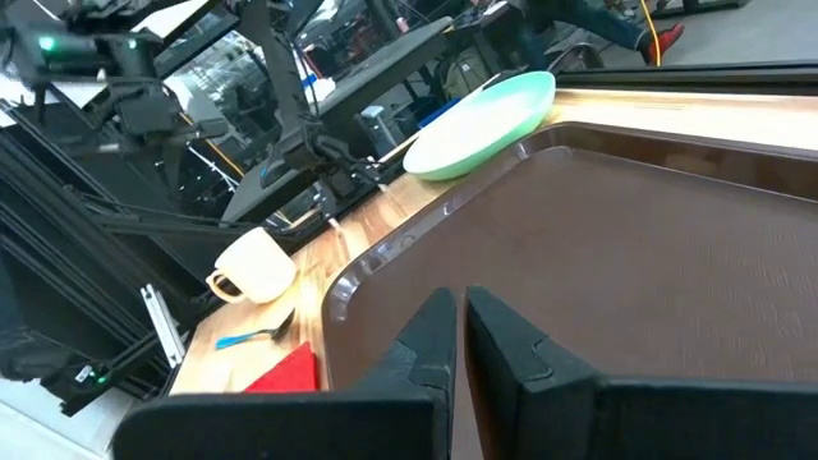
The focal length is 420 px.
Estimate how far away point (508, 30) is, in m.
2.345
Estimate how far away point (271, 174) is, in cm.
109.2
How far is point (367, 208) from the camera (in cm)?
71.5
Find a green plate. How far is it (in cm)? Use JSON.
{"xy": [499, 115], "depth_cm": 66.0}
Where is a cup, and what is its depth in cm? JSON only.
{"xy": [253, 262], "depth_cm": 60.4}
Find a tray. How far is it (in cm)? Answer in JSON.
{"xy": [634, 231], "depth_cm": 31.9}
